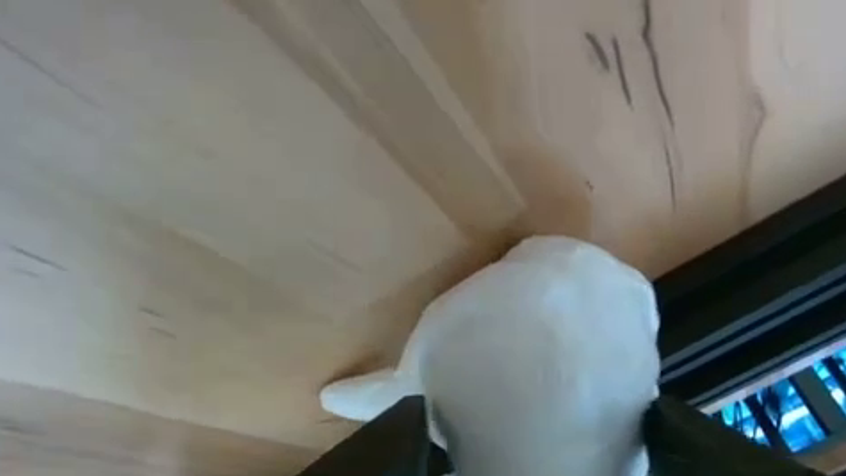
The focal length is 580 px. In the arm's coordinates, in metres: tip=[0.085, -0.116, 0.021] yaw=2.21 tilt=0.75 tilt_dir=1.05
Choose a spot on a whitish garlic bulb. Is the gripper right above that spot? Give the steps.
Whitish garlic bulb: pixel (538, 393)
Where the gripper would land: (539, 422)
Gap right in the image ≈ 0.000 m
Gap up in the image ≈ 0.013 m
Image right, in the arm's axes = (cos(yaw), sin(yaw)) = (cos(2.21), sin(2.21)) = (-0.597, 0.803)
Image up, in the arm's axes = (-sin(yaw), cos(yaw)) = (-0.803, -0.597)
Move = gap right · image right + gap up · image up = 0.000 · (-0.597, 0.803) + 0.013 · (-0.803, -0.597) = (-0.010, -0.008) m
New position = tip + move = (0.085, -0.116) + (-0.010, -0.008) = (0.075, -0.124) m
Length of the move = √((-0.010)² + (-0.008)²) = 0.013 m
Lined up (within 0.02 m)? 0.013 < 0.02, so yes
